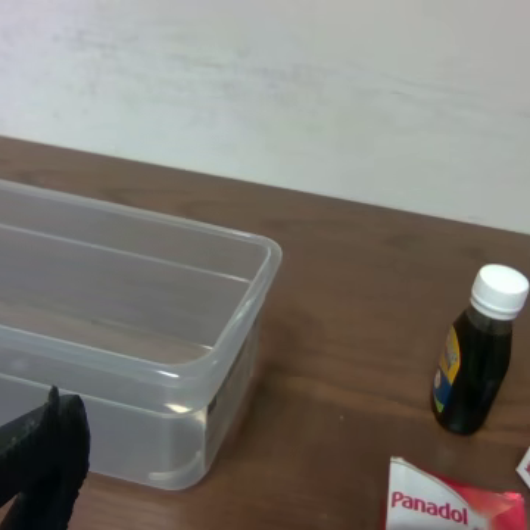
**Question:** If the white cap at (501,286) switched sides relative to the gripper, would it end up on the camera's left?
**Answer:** yes

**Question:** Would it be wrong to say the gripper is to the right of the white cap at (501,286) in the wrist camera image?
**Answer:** yes

